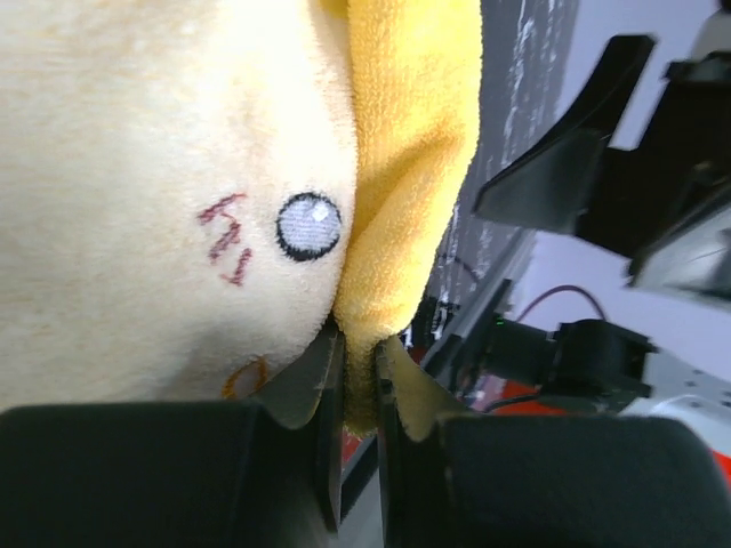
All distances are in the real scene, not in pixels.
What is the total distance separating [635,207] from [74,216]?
8.98 inches

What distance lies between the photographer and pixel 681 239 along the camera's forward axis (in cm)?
13.7

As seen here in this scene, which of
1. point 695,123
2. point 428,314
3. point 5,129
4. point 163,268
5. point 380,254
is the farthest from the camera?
point 428,314

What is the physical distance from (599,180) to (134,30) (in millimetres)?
222

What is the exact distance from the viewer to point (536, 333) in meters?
0.447

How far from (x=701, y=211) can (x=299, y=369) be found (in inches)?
5.30

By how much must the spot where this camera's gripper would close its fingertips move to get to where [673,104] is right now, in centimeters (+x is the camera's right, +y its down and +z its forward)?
(14.9, -10.3, 6.2)

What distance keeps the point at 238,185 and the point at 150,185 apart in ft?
0.064

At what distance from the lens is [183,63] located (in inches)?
3.23

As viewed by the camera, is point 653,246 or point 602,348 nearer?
point 653,246

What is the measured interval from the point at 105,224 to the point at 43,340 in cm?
2.3

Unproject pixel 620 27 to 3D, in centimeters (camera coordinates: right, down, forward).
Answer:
(31.6, -31.2, 54.9)

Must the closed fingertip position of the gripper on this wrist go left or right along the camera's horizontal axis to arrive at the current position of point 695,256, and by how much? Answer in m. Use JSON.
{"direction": "right", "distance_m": 0.109}

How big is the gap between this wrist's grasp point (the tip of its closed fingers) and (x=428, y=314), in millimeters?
158

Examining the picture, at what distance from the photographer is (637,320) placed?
0.689 m

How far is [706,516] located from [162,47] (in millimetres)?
96

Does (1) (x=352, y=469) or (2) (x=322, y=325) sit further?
(1) (x=352, y=469)

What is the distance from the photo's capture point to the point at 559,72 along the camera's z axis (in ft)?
1.662

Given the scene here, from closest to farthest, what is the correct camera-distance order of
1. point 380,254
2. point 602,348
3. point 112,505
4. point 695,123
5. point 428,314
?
point 112,505
point 380,254
point 695,123
point 428,314
point 602,348

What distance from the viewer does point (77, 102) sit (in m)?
0.071

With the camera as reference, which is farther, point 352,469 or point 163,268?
point 352,469

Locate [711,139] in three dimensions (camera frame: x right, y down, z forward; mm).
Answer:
(151, -61, 193)

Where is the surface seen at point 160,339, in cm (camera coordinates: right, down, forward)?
(-4.3, 1.3, 9.3)

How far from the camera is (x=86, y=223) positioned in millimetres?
77

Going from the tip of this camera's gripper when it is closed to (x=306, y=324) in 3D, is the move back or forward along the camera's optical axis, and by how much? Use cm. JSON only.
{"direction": "back", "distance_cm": 2.7}

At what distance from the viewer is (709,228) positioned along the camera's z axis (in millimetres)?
141

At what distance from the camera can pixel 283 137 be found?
105mm
